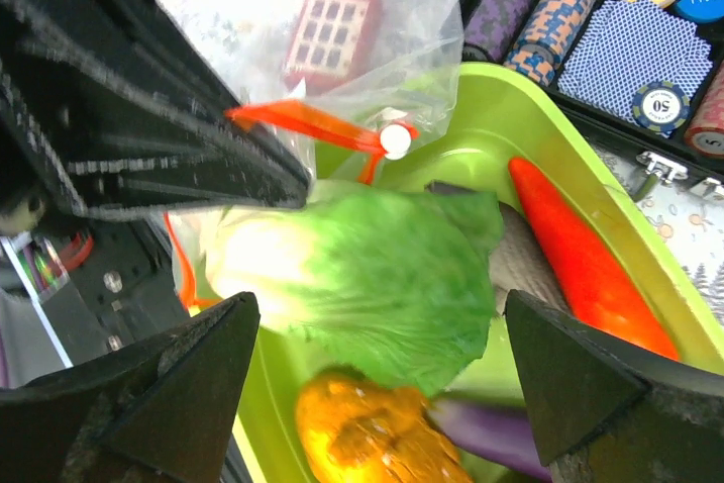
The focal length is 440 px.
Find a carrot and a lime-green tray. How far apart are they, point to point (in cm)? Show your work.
Carrot: pixel (606, 301), depth ≈ 27.3 cm
Lime-green tray: pixel (511, 123), depth ≈ 30.8 cm
Gap across the image ≈ 13.1 cm
Depth gap = 30.8 − 27.3 = 3.5 cm
Distance = √(gap across the image² + depth gap²) = √(13.1² + 3.5²) = 13.6 cm
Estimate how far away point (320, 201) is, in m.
0.20
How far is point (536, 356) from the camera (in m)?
0.12
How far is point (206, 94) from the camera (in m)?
0.15
